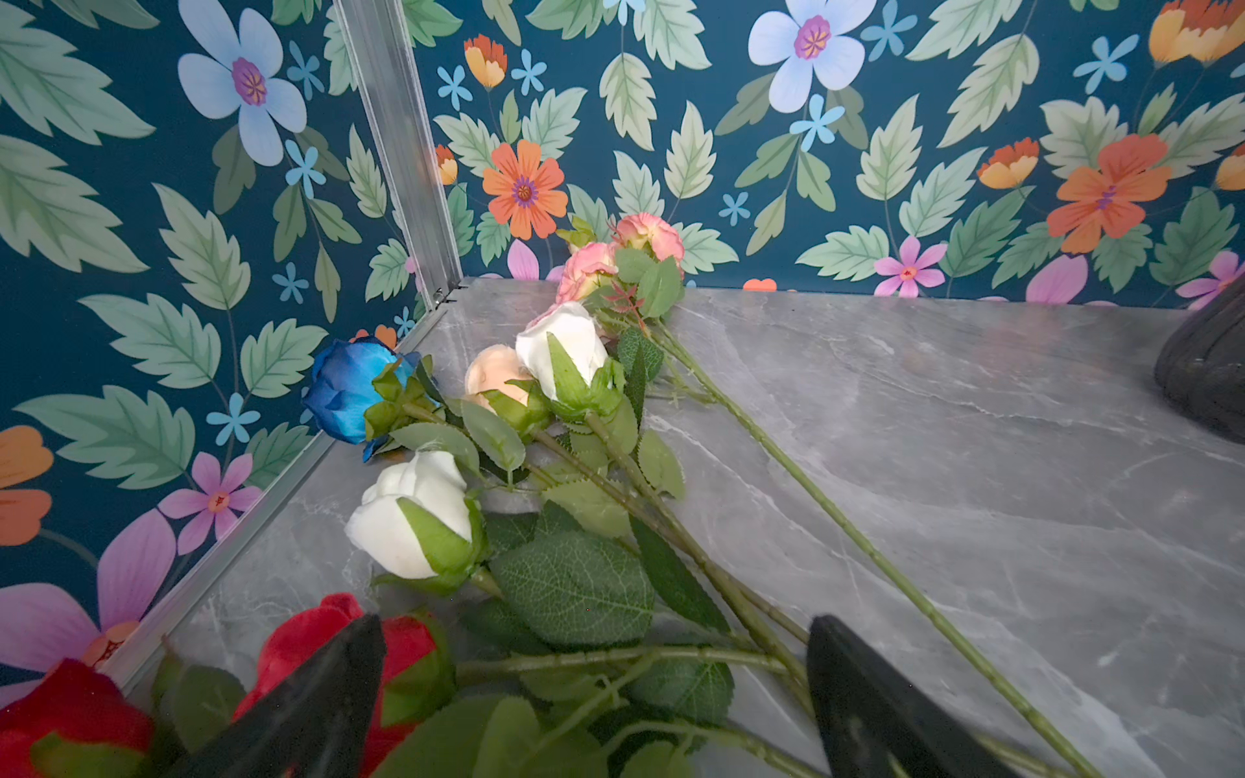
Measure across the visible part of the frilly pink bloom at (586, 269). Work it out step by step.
Real size ≈ 5.9 cm
Edges: (556, 294), (614, 247)
Size in pixels = √((614 − 556)² + (294 − 247)²) = 75 px
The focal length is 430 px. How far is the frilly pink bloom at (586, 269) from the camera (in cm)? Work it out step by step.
Depth = focal length × real size / size in pixels = 430 × 5.9 / 75 = 33.8 cm
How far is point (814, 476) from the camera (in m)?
0.247
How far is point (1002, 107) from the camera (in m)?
0.329
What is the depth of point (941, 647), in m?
0.178
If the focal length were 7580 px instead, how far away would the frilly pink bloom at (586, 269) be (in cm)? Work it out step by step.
Depth = focal length × real size / size in pixels = 7580 × 5.9 / 75 = 596.3 cm
